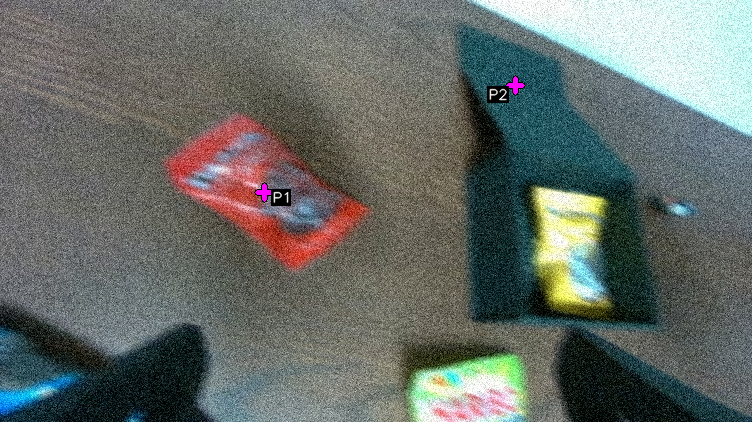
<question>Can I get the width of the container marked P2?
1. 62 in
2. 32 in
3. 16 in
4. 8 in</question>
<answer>4</answer>
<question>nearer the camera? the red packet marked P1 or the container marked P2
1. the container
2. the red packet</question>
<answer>2</answer>
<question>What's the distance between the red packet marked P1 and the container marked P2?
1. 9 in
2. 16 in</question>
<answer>2</answer>
